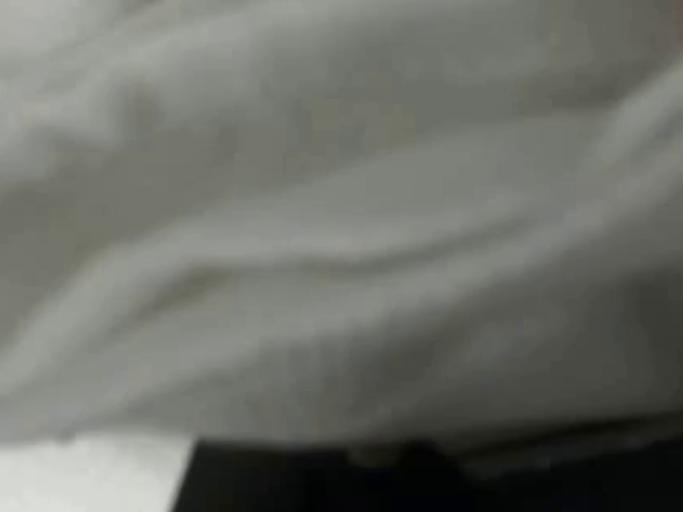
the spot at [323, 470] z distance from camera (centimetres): 12.5
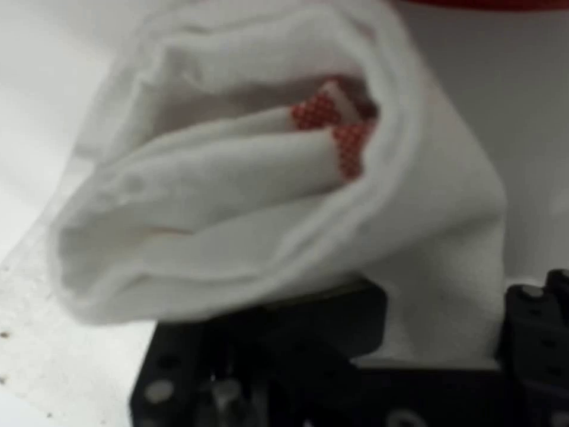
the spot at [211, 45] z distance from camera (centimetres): 12.5
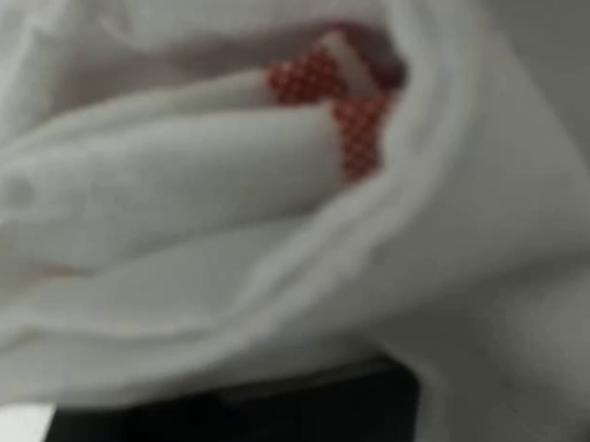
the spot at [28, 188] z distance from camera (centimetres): 12.6
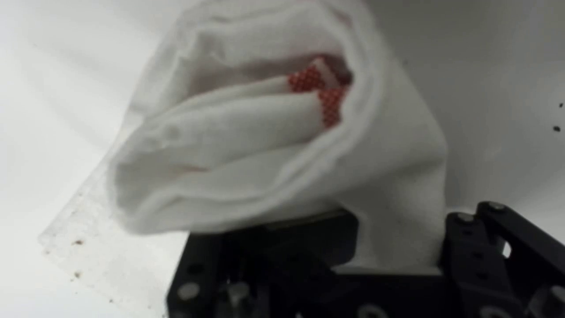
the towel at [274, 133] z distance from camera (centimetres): 12.6
